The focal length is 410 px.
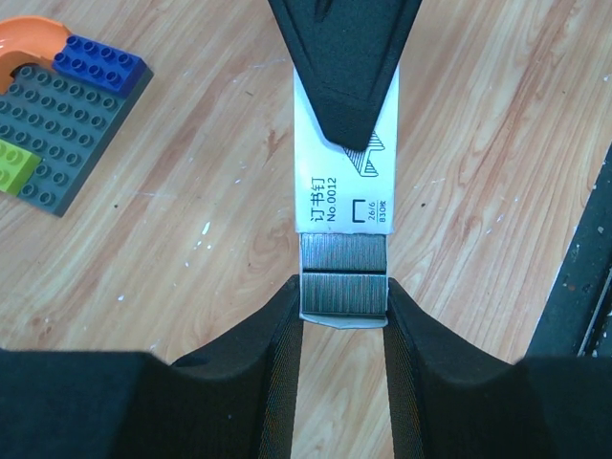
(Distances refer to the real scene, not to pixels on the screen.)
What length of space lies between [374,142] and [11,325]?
0.283 m

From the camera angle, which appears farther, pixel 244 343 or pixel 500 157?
pixel 500 157

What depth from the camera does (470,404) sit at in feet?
0.155

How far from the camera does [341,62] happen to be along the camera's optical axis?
0.372 feet

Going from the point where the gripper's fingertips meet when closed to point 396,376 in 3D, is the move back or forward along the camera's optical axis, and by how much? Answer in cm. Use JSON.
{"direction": "back", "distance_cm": 3.0}

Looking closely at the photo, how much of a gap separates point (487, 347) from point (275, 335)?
0.178 meters

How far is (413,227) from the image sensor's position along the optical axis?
25.6 cm

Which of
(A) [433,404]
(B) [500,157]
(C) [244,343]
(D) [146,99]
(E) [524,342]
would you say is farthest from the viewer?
(D) [146,99]

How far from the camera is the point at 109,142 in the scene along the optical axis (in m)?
0.317

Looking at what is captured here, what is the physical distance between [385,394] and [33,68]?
353 millimetres

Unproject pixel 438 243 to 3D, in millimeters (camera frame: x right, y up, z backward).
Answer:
(82, -9, -250)

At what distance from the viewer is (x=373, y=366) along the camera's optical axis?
0.772ft

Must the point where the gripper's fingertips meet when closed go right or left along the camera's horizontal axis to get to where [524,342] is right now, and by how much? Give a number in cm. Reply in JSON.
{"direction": "right", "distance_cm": 11.1}

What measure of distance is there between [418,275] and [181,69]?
9.36 inches

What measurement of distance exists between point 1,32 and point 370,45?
1.131 feet

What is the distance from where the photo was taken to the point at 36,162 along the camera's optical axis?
30.9cm

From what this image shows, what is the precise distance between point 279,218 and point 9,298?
18.9cm

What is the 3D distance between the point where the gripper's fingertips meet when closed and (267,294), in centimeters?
12.0

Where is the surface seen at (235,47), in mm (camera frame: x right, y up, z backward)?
(-53, 140, -325)

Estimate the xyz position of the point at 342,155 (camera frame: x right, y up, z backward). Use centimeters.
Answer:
(1.1, 2.2, -12.4)

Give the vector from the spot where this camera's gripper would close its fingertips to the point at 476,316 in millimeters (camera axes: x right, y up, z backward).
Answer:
(86, -31, -84)

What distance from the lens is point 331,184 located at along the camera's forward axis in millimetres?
126

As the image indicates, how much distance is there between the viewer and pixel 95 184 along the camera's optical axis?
0.309 meters

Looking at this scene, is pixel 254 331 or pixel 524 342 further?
pixel 524 342

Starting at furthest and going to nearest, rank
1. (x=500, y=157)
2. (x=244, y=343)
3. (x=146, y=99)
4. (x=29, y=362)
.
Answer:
(x=146, y=99) > (x=500, y=157) > (x=244, y=343) > (x=29, y=362)

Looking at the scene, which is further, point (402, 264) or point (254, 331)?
point (402, 264)

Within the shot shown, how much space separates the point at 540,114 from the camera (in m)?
0.262
